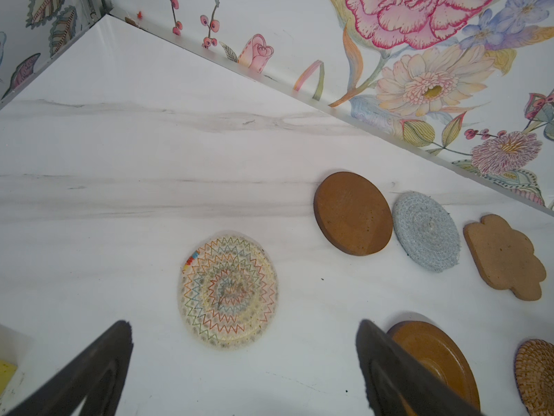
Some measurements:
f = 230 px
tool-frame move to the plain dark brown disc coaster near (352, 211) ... right 13.9 cm, down 5.7 cm, forward 20.1 cm
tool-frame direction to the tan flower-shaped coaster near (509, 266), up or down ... down
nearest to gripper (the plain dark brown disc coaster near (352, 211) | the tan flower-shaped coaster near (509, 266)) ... the plain dark brown disc coaster
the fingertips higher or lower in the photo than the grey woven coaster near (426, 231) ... lower
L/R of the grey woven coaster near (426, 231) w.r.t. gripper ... right
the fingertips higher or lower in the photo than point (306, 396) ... higher
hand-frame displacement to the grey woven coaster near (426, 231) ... right 25.0 cm, down 9.0 cm, forward 20.7 cm
